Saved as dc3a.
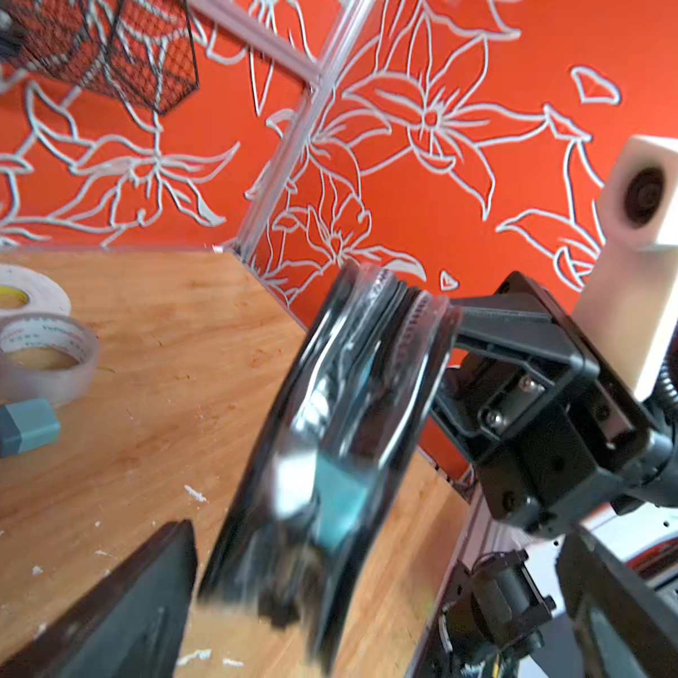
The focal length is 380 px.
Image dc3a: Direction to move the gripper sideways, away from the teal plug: right.
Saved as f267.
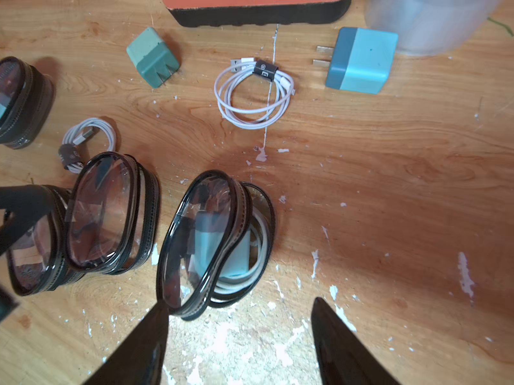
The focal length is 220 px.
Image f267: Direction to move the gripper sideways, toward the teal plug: left.
